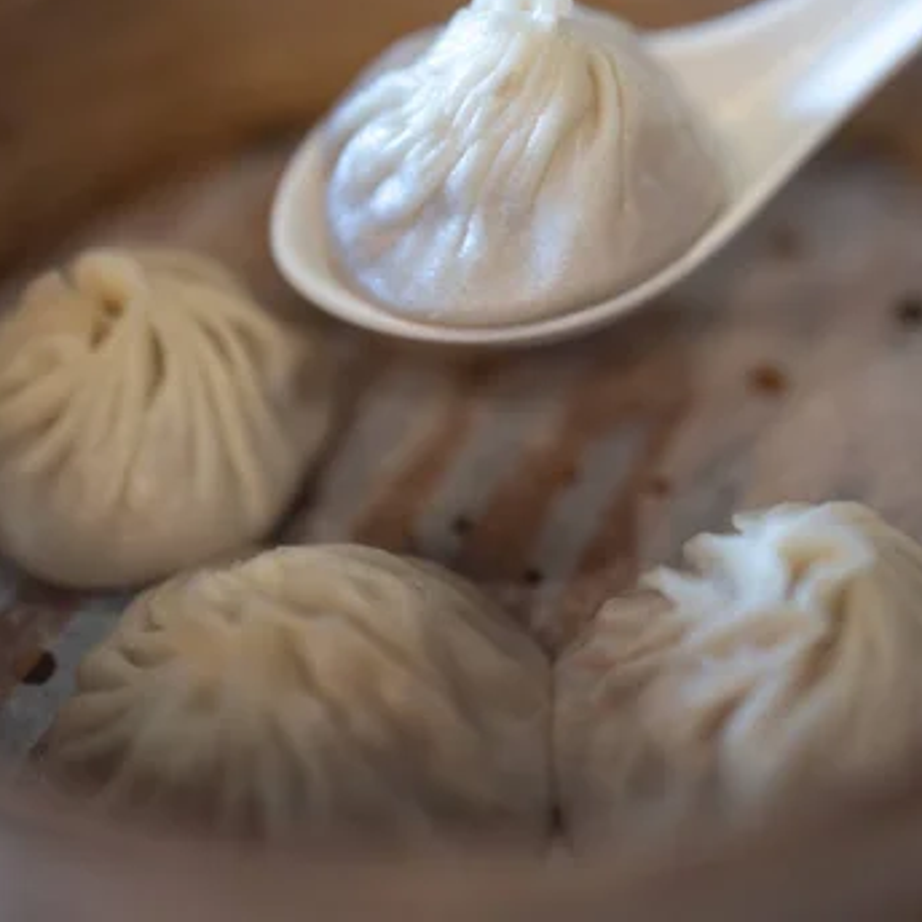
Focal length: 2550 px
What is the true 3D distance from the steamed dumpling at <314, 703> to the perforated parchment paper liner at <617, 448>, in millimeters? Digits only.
68
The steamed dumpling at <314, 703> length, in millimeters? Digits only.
51
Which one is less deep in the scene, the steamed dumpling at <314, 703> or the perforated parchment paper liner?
steamed dumpling
